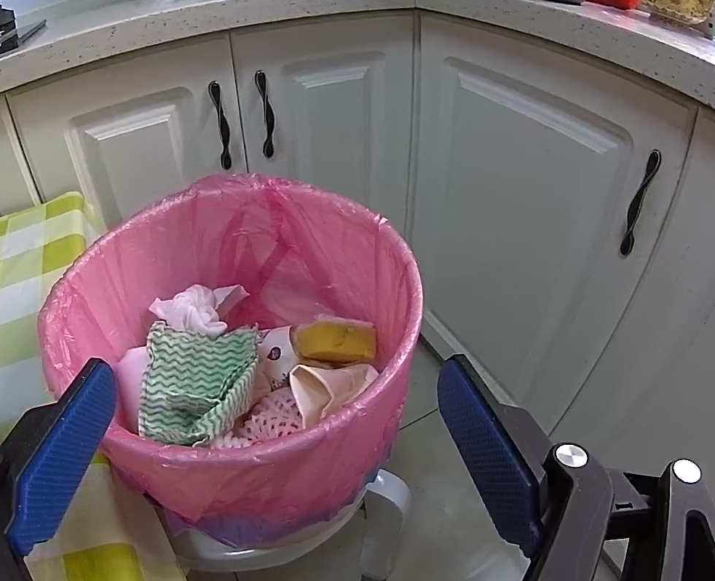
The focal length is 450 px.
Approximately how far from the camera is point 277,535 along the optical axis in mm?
247

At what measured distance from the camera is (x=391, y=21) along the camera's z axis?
1.891ft

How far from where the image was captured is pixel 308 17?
51.3 centimetres

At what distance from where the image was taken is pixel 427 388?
3.215 ft

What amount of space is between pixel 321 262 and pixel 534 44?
0.37 meters

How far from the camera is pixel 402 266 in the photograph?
0.898 feet

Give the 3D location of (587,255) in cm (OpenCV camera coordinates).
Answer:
(29.3, -3.7, 51.2)

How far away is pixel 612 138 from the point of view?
16.48 inches

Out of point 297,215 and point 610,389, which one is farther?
point 610,389

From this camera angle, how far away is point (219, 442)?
28.4cm

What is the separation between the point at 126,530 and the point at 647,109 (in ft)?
1.82

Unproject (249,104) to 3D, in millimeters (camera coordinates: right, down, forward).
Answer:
(-140, -249, 552)

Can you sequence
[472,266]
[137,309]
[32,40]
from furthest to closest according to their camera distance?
[472,266] → [32,40] → [137,309]

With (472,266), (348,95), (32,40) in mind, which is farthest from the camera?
(472,266)

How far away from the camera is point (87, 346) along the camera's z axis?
260 mm

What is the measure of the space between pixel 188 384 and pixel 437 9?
0.56 meters

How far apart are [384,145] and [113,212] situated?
44.1 cm

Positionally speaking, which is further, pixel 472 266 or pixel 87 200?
pixel 472 266

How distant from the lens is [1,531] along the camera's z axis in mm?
48

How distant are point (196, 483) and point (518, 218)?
1.798 feet

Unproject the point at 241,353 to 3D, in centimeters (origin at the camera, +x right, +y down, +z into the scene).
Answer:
(-8.8, 5.0, 33.7)

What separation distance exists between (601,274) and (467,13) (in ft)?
1.20

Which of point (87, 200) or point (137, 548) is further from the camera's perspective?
point (87, 200)
